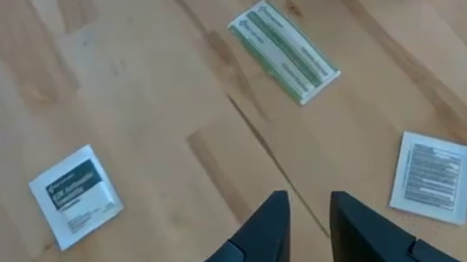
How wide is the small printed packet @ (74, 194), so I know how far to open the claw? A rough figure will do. ~49mm
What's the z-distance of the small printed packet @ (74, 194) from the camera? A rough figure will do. ~267mm
